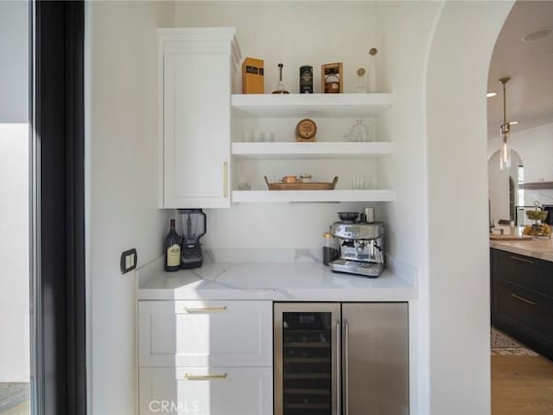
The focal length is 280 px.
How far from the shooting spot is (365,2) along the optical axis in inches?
80.9

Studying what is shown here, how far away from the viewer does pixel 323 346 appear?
146 centimetres

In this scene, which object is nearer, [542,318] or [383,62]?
[383,62]

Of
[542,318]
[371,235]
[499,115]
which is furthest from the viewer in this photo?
[499,115]

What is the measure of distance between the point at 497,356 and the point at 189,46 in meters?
3.47

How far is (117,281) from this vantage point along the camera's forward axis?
128 centimetres

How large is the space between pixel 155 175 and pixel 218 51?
0.84 metres

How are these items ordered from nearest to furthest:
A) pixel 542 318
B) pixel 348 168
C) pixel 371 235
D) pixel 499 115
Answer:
pixel 371 235 < pixel 348 168 < pixel 542 318 < pixel 499 115

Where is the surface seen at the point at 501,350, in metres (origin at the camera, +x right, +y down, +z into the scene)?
(2.06, 1.31, 2.63)

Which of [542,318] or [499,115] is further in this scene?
[499,115]

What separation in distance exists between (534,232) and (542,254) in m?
1.24

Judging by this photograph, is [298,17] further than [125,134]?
Yes

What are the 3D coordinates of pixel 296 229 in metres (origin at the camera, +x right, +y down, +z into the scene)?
(0.15, 0.16, 2.08)

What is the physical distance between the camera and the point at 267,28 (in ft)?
6.82

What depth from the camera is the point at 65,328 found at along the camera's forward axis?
1.09 meters

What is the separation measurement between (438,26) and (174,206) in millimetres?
1626

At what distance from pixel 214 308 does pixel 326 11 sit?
84.8 inches

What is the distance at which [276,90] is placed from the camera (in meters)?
1.88

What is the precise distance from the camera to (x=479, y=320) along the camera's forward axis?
1333 millimetres

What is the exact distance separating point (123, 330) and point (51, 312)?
38cm

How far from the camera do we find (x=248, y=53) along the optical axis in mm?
2079

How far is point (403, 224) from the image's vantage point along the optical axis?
1615 mm

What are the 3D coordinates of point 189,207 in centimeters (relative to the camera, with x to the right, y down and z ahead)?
(-54, 0, 174)
